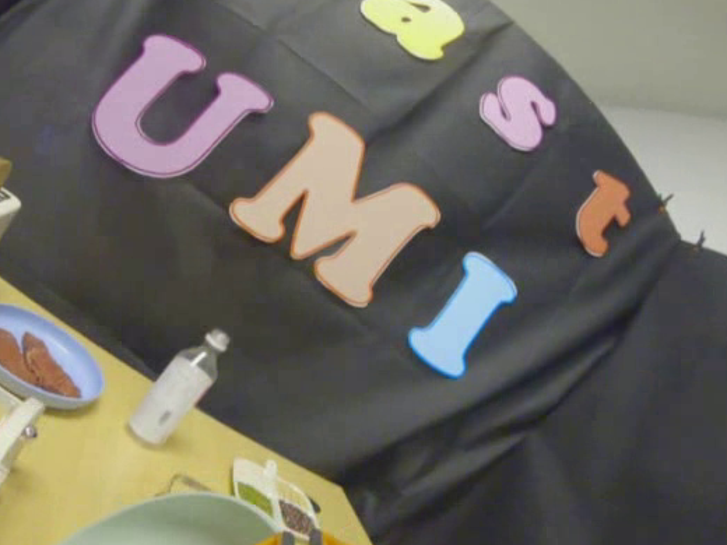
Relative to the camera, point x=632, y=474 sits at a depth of 85.6 centimeters.
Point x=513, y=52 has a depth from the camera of 107.8 centimeters.
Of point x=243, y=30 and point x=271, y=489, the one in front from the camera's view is point x=271, y=489.
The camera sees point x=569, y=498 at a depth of 90.1 centimeters.
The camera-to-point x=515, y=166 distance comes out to 107.8 centimeters.
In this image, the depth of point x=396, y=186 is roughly 96.5 centimeters.
